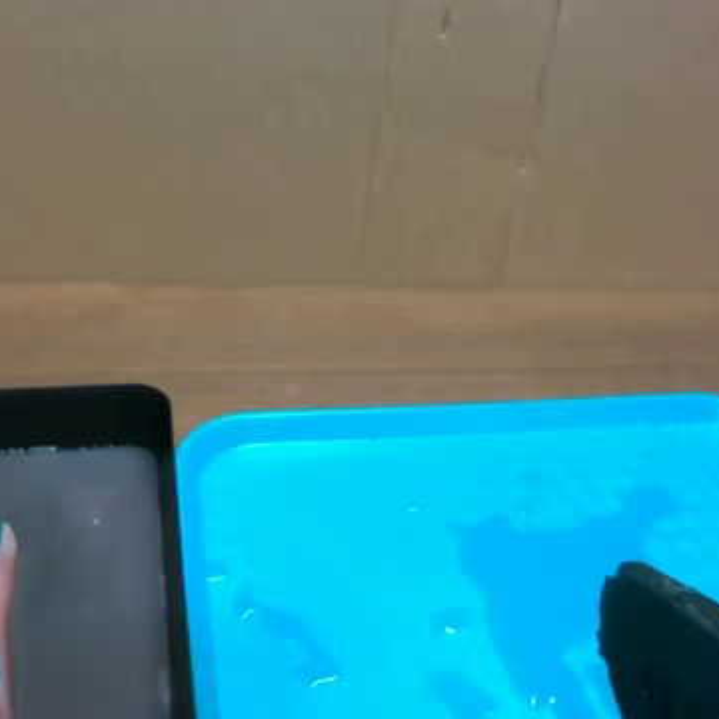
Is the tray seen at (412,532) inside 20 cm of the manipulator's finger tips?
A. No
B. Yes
A
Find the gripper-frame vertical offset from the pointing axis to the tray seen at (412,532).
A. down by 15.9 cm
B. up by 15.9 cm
A
